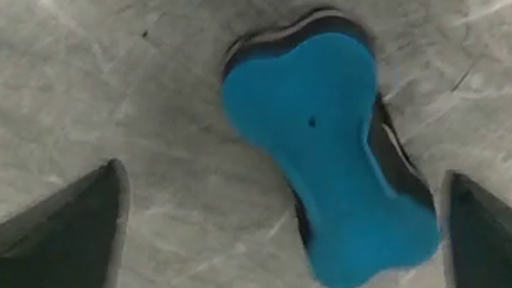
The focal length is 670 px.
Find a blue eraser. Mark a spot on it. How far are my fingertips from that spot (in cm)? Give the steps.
Where the fingertips would meet: at (284, 185), depth ≈ 14.9 cm
Blue eraser: at (331, 153), depth ≈ 16.0 cm
Forward = object depth − fingertip depth = 16.0 − 14.9 = 1.1 cm
Right of the fingertips ≈ 1.1 cm
Down from the fingertips ≈ -0.6 cm
Distance = √(forward² + right² + down²) = √(1.1² + 1.1² + (-0.6)²) = 1.7 cm
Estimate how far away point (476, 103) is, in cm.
18.6
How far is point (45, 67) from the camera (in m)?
0.165
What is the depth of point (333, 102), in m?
0.155
